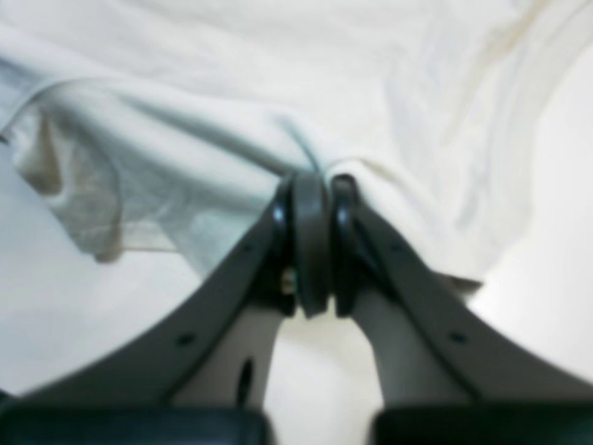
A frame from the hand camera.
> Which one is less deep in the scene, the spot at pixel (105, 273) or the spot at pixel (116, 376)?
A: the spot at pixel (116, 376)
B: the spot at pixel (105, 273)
A
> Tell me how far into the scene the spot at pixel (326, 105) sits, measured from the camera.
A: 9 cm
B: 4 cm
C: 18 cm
C
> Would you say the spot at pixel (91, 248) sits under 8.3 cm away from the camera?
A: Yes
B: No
B
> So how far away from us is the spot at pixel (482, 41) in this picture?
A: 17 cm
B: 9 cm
A
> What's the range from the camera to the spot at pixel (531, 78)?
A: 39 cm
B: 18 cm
B
